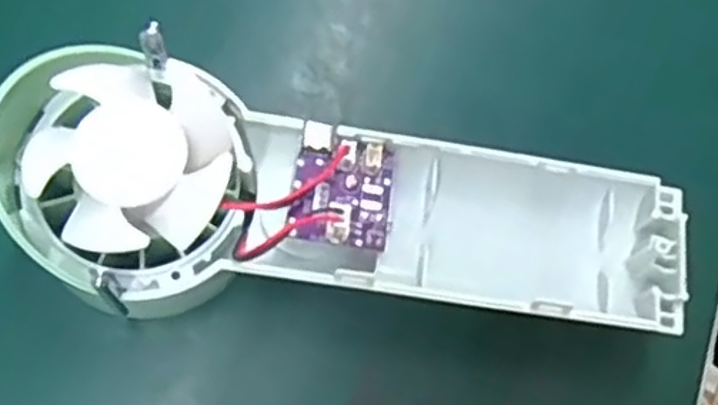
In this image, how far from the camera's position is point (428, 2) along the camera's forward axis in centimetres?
27.3

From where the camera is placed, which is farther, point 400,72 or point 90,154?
point 400,72

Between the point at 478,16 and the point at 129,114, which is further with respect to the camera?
the point at 478,16

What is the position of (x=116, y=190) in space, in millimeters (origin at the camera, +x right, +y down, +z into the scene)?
(-55, -3, 195)

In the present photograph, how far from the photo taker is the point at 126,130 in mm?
200

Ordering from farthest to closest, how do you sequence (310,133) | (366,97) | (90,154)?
1. (366,97)
2. (310,133)
3. (90,154)

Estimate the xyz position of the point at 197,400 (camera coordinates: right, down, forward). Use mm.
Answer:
(-43, 52, 228)

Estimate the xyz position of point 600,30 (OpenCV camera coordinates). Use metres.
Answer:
(0.076, -0.054, 0.275)

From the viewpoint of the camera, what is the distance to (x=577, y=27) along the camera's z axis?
0.899ft

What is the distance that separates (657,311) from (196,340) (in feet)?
0.395

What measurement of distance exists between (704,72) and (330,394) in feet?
0.505

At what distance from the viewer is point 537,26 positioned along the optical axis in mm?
273

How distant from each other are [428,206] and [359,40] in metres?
0.065

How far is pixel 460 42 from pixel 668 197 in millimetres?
79

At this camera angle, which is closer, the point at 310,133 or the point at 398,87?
the point at 310,133

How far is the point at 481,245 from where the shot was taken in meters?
0.232

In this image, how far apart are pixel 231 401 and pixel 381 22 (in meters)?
0.123

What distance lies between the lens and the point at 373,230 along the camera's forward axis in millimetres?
219

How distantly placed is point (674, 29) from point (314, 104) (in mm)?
119

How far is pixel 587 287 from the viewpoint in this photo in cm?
23.3

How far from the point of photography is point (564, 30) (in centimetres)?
27.3

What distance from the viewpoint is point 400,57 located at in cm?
26.6

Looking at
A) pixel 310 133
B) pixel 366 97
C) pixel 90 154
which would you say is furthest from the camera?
pixel 366 97
